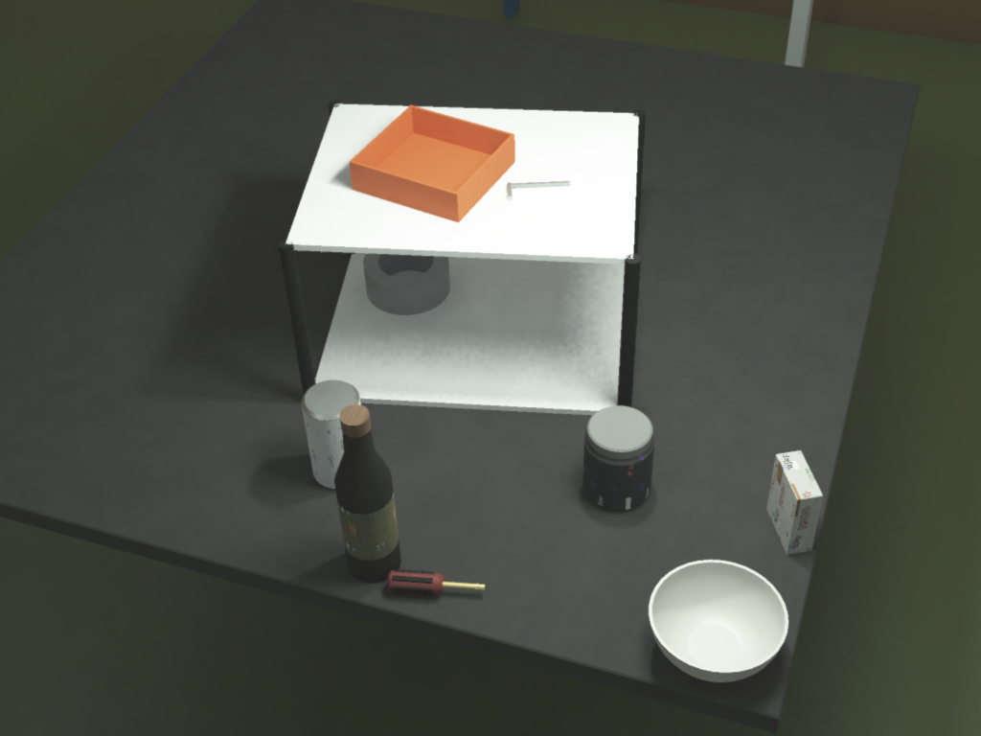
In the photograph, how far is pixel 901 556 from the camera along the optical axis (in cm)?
229.7

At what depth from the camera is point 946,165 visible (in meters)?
3.153

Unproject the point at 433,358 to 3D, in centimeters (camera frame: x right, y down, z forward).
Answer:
(-7.4, -1.2, 171.8)

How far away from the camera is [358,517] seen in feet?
4.560

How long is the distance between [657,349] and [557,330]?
13.4cm

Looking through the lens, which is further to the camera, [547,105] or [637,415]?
[547,105]

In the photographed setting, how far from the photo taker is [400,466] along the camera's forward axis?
159.2 cm

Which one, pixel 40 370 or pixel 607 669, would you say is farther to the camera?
pixel 40 370

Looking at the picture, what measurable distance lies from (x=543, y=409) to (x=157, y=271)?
614 millimetres

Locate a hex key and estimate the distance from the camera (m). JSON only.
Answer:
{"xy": [534, 185], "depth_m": 1.576}

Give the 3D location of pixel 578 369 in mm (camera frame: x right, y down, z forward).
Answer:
(112, 2, 1696)

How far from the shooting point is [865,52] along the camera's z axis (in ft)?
11.637

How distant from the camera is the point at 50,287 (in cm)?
186.2

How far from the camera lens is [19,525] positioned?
2.403 m

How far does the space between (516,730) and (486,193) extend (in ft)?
3.002

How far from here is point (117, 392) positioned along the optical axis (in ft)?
5.578

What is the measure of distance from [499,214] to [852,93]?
2.958 feet

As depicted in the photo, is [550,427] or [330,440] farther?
[550,427]
